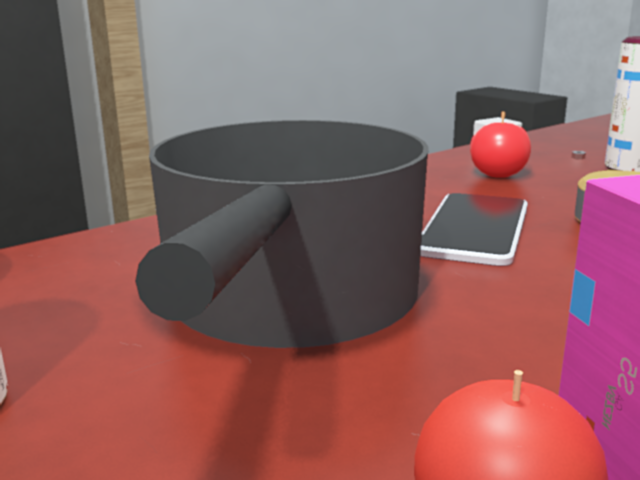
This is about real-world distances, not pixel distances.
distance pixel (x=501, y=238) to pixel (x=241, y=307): 0.229 m
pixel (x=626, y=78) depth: 0.680 m
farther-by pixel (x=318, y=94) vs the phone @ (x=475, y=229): 2.202 m
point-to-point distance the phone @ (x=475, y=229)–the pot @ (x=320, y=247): 0.211 m
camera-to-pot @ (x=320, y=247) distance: 0.361 m
